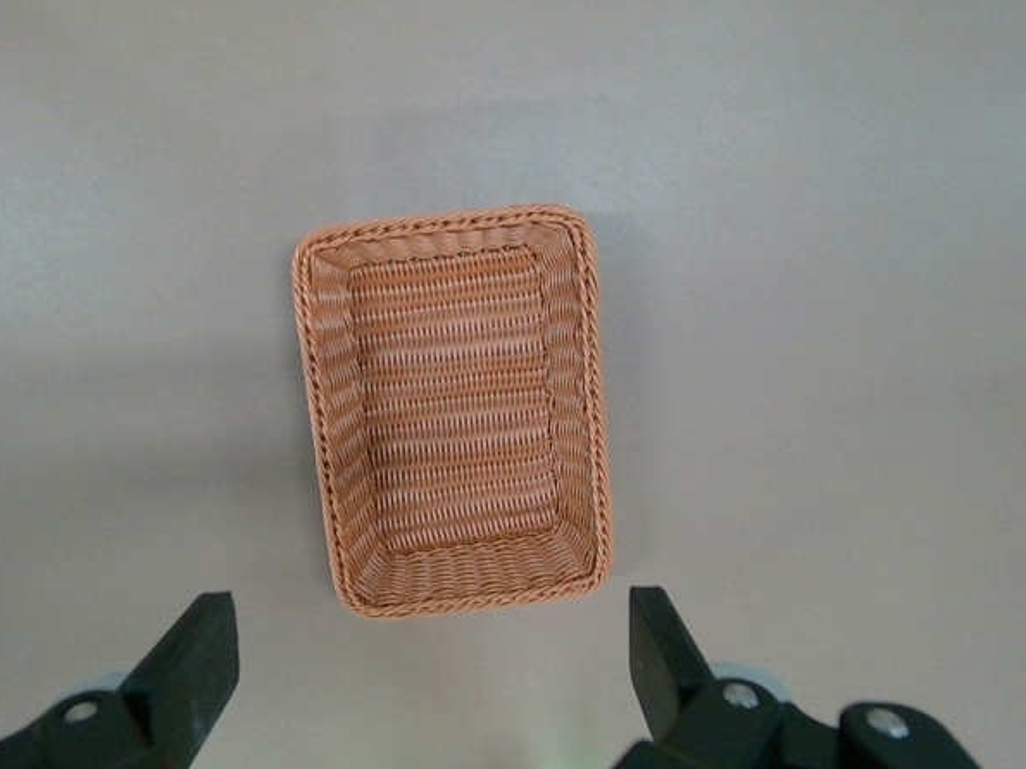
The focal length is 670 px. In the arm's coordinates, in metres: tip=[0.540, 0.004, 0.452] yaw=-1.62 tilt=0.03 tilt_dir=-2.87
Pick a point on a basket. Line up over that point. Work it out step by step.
Basket: at (449, 325)
Where the gripper would land: (456, 351)
Offset right in the image ≈ -0.006 m
Offset up in the image ≈ 0.025 m
Image right, in the arm's axes = (cos(yaw), sin(yaw)) = (cos(-1.62), sin(-1.62)) = (-0.049, -0.999)
Image up, in the arm's axes = (-sin(yaw), cos(yaw)) = (0.999, -0.049)
Move = offset right · image right + offset up · image up = -0.006 · (-0.049, -0.999) + 0.025 · (0.999, -0.049) = (0.025, 0.005) m
New position = tip + move = (0.540, 0.004) + (0.025, 0.005) = (0.565, 0.009) m
Length of the move = √(0.025² + 0.005²) = 0.025 m
Already lined up (within 0.02 m)? 0.025 ≥ 0.02, so no
